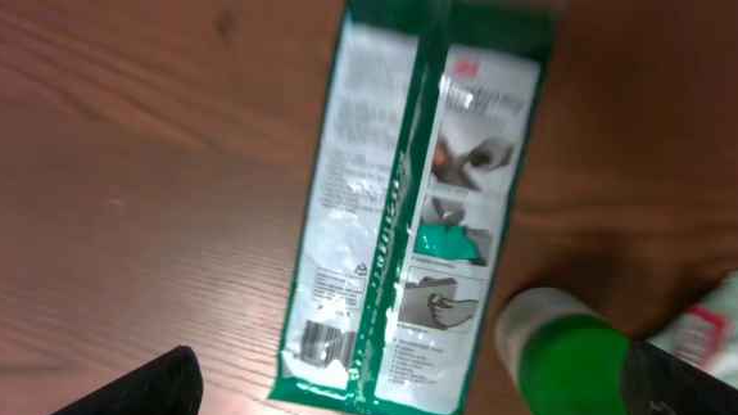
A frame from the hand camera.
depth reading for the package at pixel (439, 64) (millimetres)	262
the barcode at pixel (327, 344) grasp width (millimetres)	35
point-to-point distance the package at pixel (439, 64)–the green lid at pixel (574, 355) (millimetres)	187
